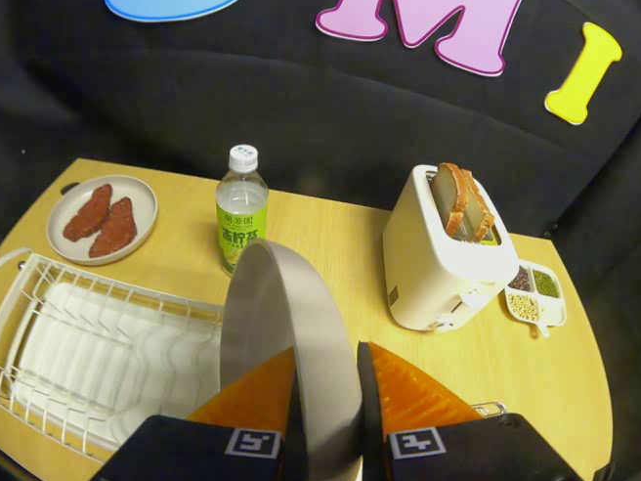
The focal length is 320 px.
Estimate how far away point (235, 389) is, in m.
0.095
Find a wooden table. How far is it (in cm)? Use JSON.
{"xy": [548, 375], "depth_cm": 38.4}
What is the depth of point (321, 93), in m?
0.500
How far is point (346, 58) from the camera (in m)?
0.456
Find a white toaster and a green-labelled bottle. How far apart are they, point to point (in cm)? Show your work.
White toaster: at (440, 259), depth ≈ 32.6 cm
Green-labelled bottle: at (241, 209), depth ≈ 32.5 cm
Difference across the image ≈ 21.8 cm
Depth difference = 32.6 - 32.5 = 0.1 cm
Total distance = √(difference across the image² + depth difference²) = √(21.8² + 0.1²) = 21.8 cm
